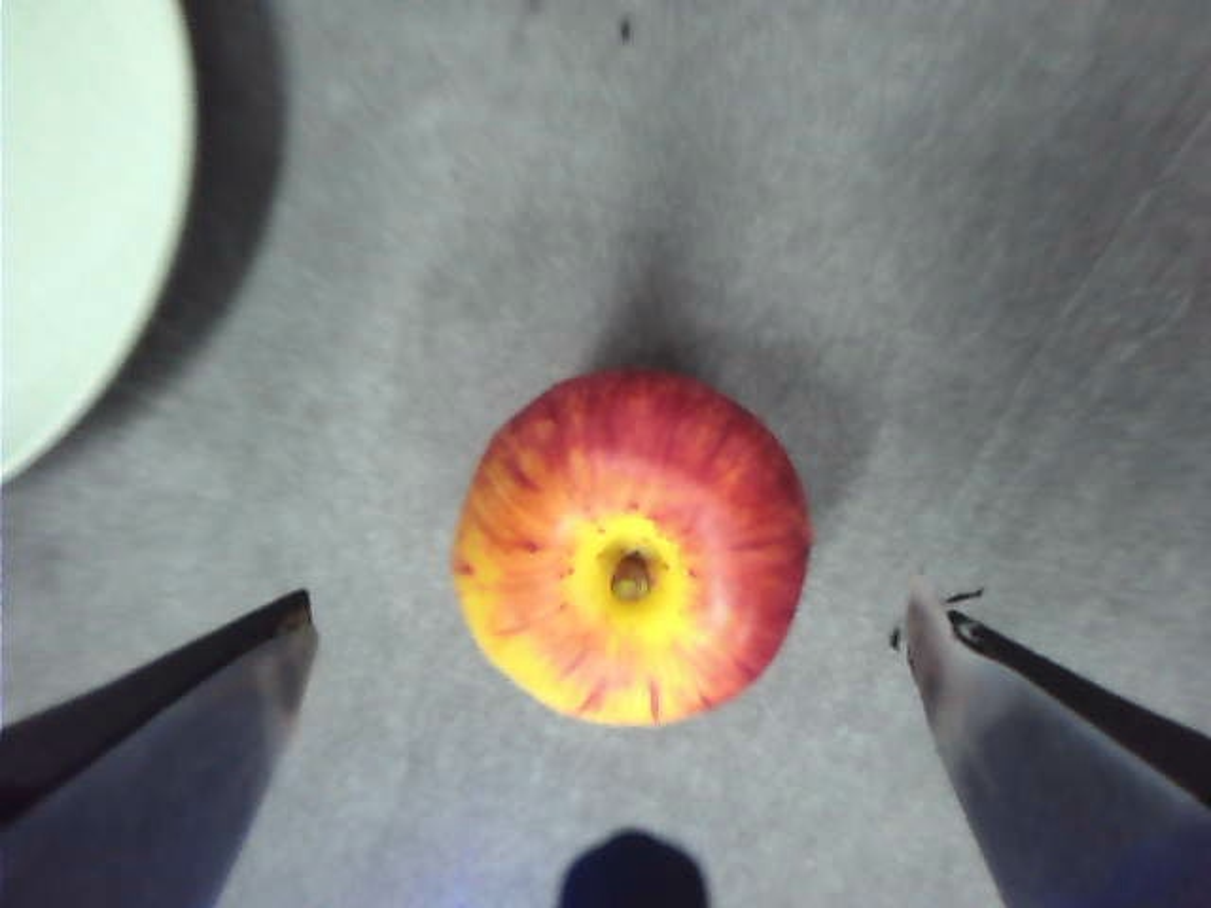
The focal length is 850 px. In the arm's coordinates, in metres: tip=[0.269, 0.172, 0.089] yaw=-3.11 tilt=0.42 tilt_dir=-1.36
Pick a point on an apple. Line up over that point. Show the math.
Apple: at (632, 547)
Where the gripper would land: (628, 597)
Offset right in the picture ≈ 0.000 m
Offset up in the picture ≈ 0.010 m
Picture right, in the arm's axes = (cos(yaw), sin(yaw)) = (cos(-3.11), sin(-3.11)) = (-1.000, -0.032)
Picture up, in the arm's axes = (-sin(yaw), cos(yaw)) = (0.032, -1.000)
Move = offset right · picture right + offset up · picture up = 0.000 · (-1.000, -0.032) + 0.010 · (0.032, -1.000) = (0.000, -0.010) m
Target = tip + move = (0.269, 0.172) + (0.000, -0.010) = (0.269, 0.162) m
Length of the move = √(0.000² + (-0.010)²) = 0.010 m
Lined up before moving (within 0.02 m)? 0.010 < 0.02, so yes
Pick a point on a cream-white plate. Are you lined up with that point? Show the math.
Cream-white plate: at (99, 70)
Where the gripper would land: (628, 597)
Offset right in the picture ≈ -0.141 m
Offset up in the picture ≈ 0.127 m
Picture right, in the arm's axes = (cos(yaw), sin(yaw)) = (cos(-3.11), sin(-3.11)) = (-1.000, -0.032)
Picture up, in the arm's axes = (-sin(yaw), cos(yaw)) = (0.032, -1.000)
Move = offset right · picture right + offset up · picture up = -0.141 · (-1.000, -0.032) + 0.127 · (0.032, -1.000) = (0.145, -0.122) m
Target = tip + move = (0.269, 0.172) + (0.145, -0.122) = (0.414, 0.050) m
Length of the move = √(0.145² + (-0.122)²) = 0.189 m
Lined up (within 0.02 m)? 0.189 ≥ 0.02, so no
